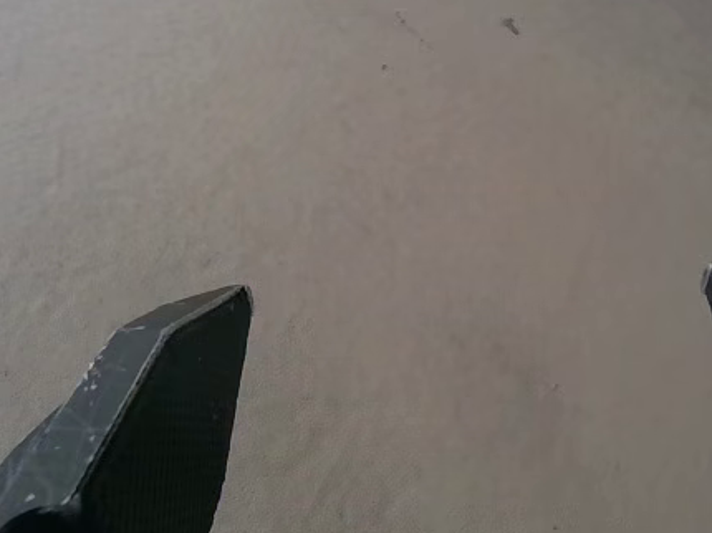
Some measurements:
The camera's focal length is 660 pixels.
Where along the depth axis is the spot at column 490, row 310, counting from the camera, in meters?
Around 0.153 m
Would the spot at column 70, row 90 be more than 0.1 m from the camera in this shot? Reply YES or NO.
YES
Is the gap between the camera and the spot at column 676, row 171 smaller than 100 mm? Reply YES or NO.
NO
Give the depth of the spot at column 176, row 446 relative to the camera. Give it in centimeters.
Around 7.6 cm
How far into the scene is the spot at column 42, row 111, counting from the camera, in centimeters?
Around 17.6 cm
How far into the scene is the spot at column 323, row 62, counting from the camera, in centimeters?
Around 19.8 cm
